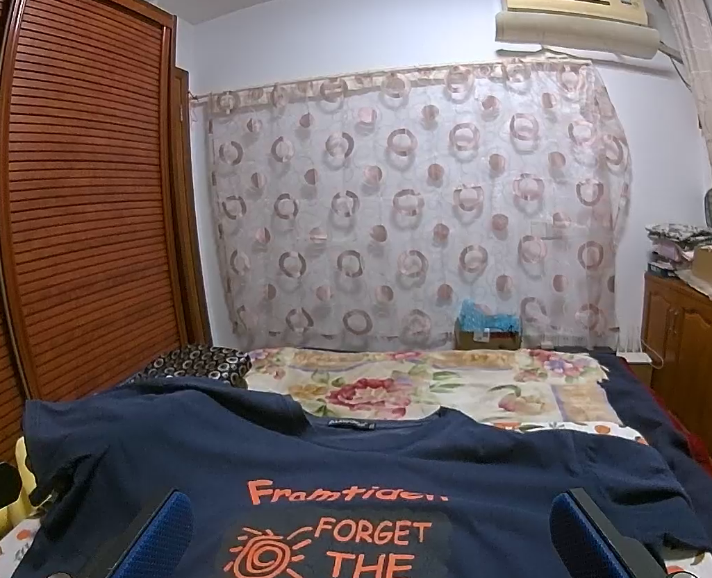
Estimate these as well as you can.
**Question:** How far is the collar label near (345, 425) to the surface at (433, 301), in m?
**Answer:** My estimate is 1.751 meters.

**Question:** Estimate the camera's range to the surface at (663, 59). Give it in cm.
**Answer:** The surface at (663, 59) sits about 168.9 centimeters away.

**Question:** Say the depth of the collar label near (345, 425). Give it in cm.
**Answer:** Depth: 50.1 centimeters.

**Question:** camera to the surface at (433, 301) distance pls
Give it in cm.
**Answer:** 219.9 centimeters.

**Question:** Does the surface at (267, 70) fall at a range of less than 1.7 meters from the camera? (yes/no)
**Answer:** No

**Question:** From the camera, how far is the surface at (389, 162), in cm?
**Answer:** Looks like 214.3 centimeters.

